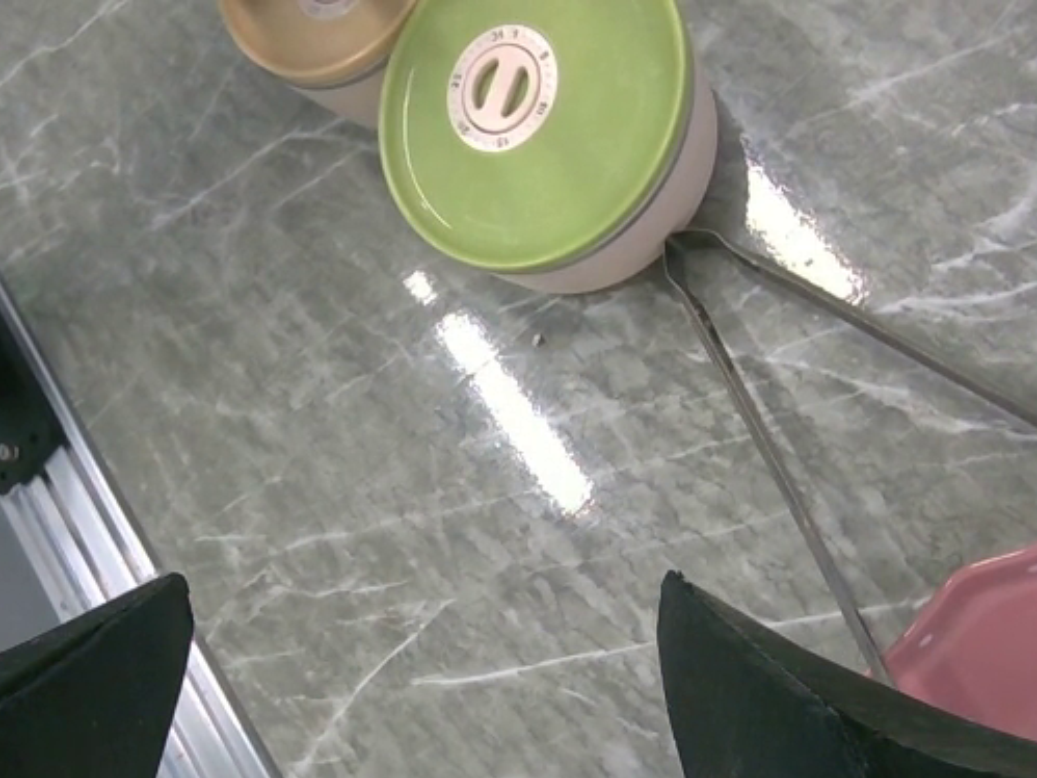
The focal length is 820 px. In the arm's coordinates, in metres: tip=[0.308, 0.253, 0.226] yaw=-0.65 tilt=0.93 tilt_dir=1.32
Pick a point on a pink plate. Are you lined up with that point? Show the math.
Pink plate: at (998, 650)
Spot straight below the gripper: (678, 521)
Offset right in the picture: about 0.112 m
Offset up in the picture: about -0.039 m
Picture right, in the arm's axes = (cos(yaw), sin(yaw)) = (cos(-0.65), sin(-0.65)) = (0.796, -0.605)
Picture up, in the arm's axes = (-sin(yaw), cos(yaw)) = (0.605, 0.796)
Move = offset right * picture right + offset up * picture up = 0.112 * (0.796, -0.605) + (-0.039) * (0.605, 0.796) = (0.066, -0.099) m
New position = tip + move = (0.308, 0.253) + (0.066, -0.099) = (0.374, 0.154) m
Length of the move = sqrt(0.066^2 + (-0.099)^2) = 0.119 m
Lined up (within 0.02 m)? 0.119 >= 0.02, so no
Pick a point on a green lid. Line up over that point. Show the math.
Green lid: at (537, 115)
Spot straight below the gripper: (678, 521)
Offset right in the picture: about -0.035 m
Offset up in the picture: about 0.145 m
Picture right, in the arm's axes = (cos(yaw), sin(yaw)) = (cos(-0.65), sin(-0.65)) = (0.796, -0.605)
Picture up, in the arm's axes = (-sin(yaw), cos(yaw)) = (0.605, 0.796)
Move = offset right * picture right + offset up * picture up = -0.035 * (0.796, -0.605) + 0.145 * (0.605, 0.796) = (0.060, 0.137) m
New position = tip + move = (0.308, 0.253) + (0.060, 0.137) = (0.368, 0.390) m
Length of the move = sqrt(0.060^2 + 0.137^2) = 0.150 m
Lined up before moving (within 0.02 m)? 0.150 >= 0.02, so no
